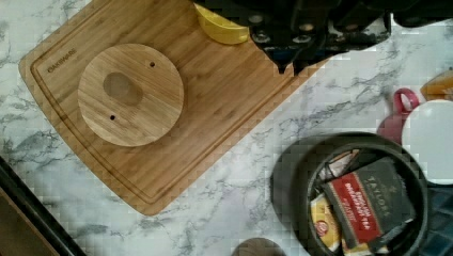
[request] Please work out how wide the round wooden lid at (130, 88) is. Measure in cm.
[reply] 14.1 cm.
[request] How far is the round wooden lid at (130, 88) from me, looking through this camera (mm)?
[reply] 393 mm.
